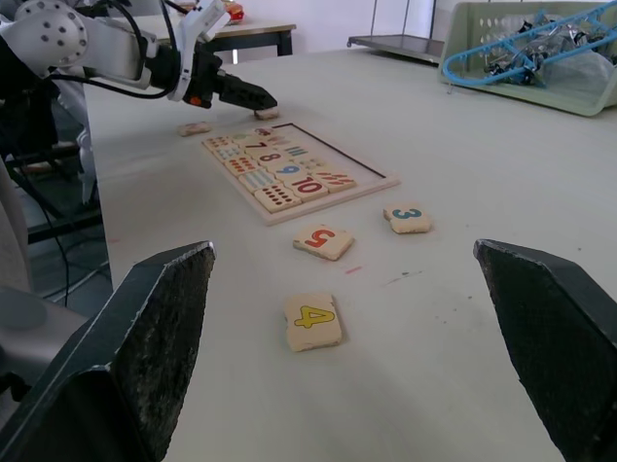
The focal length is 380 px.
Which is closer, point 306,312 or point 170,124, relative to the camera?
point 306,312

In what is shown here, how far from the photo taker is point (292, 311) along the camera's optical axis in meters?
0.200

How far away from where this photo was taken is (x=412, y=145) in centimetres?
39.4

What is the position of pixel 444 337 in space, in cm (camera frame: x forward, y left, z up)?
(18.7, -6.7, -5.2)

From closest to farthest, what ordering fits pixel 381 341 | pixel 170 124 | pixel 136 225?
pixel 381 341 < pixel 136 225 < pixel 170 124

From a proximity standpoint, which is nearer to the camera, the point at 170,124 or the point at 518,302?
the point at 518,302

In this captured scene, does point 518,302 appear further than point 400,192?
No

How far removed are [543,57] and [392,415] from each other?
0.582 m

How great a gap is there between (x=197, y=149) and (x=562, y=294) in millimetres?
397

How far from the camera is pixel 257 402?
162mm

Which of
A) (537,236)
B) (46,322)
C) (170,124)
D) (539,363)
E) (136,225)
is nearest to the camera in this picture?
(539,363)

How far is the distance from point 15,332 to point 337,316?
0.345 meters

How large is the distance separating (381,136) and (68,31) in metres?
0.321

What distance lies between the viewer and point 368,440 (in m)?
0.147

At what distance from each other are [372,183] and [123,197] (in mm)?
216

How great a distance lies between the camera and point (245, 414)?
6.19 inches

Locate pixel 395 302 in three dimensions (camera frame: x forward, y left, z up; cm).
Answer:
(21.0, -4.8, -3.9)

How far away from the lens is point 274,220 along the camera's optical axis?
11.15 inches

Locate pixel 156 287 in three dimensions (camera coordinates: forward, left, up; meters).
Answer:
(0.068, 0.027, -0.010)

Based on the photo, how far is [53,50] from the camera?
34.5 centimetres

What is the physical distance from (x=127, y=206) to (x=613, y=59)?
0.685m

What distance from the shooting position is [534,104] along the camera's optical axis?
0.496m

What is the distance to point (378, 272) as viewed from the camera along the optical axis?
231 millimetres
